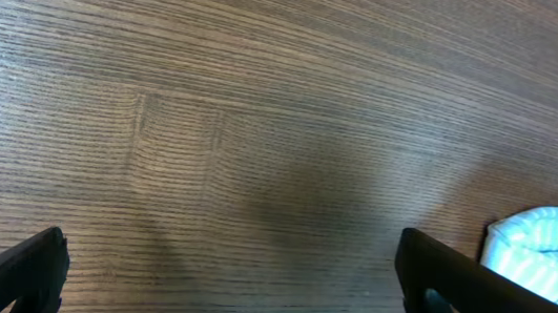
Input: Tell me whether the striped cloth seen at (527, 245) is left or right of the end effector.
A: right
B: left
Output: A
Input: Where is the striped cloth vertically relative to where my hand is pointing, in the wrist camera image?
A: 3.6 inches up
B: 3.6 inches down
Output: B
Input: From the tips of the fingers, how far forward along the approach axis is the striped cloth?
A: 3.5 inches
B: 1.8 inches
Output: A
